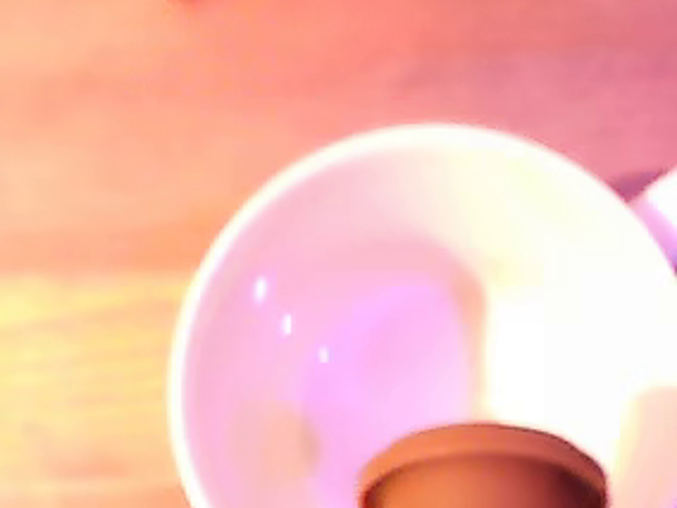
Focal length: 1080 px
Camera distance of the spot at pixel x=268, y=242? Close to 18.0 centimetres.
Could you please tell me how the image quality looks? Blurry and overexposed, with a pinkish tint.
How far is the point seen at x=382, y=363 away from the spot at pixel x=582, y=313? Best guess: 5.1 centimetres.
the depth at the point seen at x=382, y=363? Roughly 23.8 centimetres from the viewpoint.
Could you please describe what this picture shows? A round, white, glossy vessel, seen from above, sits on a wooden surface, with a brown rounded object at the bottom edge of the view.
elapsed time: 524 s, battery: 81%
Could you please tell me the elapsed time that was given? The elapsed time given is 524 s.
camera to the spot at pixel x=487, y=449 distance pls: Its depth is about 11.4 centimetres.
